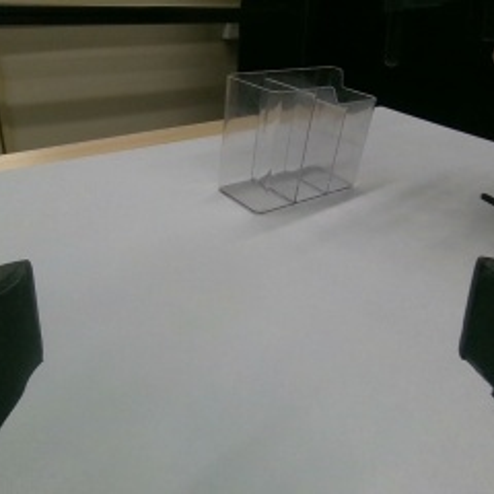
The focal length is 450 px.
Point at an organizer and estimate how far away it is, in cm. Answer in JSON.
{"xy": [297, 140], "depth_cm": 35.2}
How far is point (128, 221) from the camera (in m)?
0.35
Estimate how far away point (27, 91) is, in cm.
141.3
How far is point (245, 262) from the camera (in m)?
0.31
